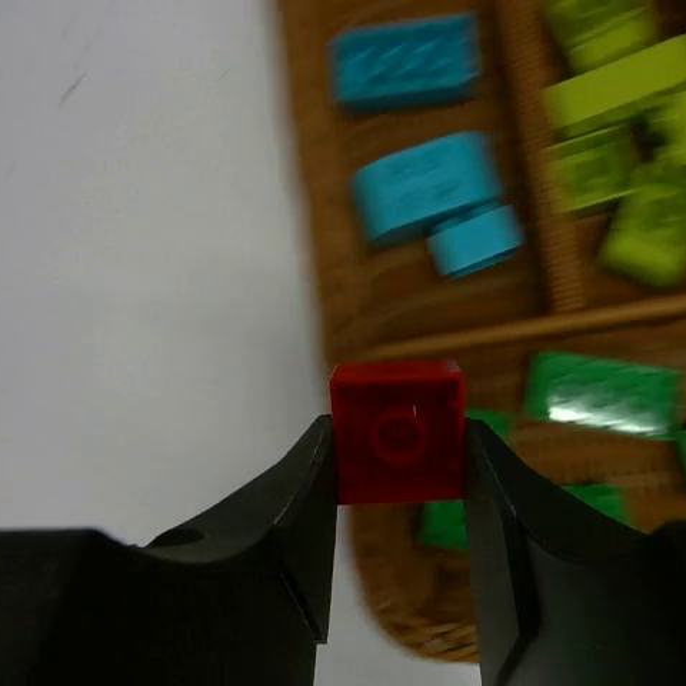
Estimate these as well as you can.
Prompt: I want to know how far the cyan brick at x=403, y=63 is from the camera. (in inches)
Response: Depth: 10.4 in.

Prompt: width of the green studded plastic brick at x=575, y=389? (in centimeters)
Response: My estimate is 3.1 cm.

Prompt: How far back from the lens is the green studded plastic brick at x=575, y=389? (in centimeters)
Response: It's roughly 25.9 cm from the lens.

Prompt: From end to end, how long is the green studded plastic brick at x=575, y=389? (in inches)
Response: It measures roughly 2.6 in.

